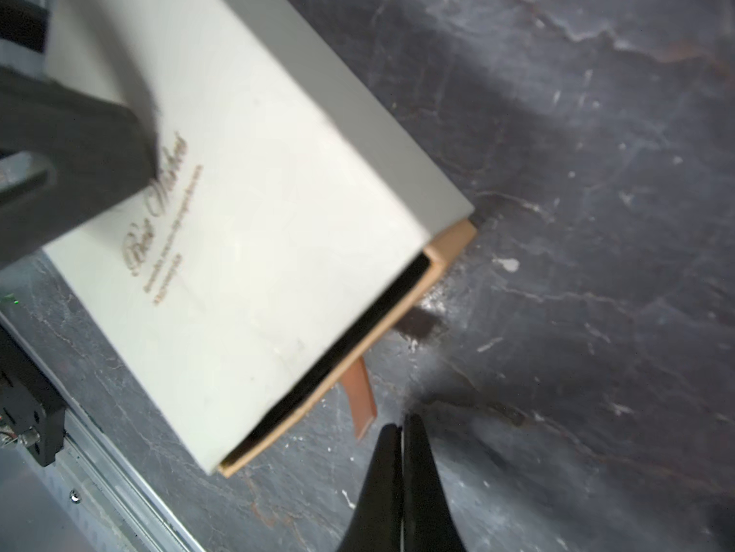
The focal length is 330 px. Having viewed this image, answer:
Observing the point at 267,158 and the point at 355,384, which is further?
the point at 355,384

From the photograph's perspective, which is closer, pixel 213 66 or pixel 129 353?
pixel 213 66

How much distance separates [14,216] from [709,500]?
155 millimetres

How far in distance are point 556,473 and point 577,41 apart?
0.315 ft

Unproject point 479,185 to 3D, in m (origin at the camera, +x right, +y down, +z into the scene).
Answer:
(0.027, -0.020, 0.075)

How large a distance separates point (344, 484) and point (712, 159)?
0.451 ft

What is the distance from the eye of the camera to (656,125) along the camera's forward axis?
0.06 meters

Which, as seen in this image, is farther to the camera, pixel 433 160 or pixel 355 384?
pixel 355 384

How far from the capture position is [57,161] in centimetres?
6.8

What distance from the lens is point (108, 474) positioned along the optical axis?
0.24m

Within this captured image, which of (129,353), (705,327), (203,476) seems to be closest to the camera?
(705,327)

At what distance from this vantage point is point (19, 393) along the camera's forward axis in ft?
0.80

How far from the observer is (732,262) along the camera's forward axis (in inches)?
2.20

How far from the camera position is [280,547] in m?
0.16

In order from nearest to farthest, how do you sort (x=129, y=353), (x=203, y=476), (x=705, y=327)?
(x=705, y=327) < (x=129, y=353) < (x=203, y=476)

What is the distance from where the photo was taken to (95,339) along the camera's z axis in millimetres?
191

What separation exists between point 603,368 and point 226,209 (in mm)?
91

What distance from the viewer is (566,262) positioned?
70mm

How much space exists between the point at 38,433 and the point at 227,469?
0.24 m

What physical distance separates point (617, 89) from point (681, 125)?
0.01 metres

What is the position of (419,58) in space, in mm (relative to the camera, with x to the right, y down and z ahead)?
(13, -48, 74)

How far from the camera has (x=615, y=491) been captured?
78mm

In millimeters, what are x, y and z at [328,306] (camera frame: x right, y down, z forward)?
(-7, 5, 64)
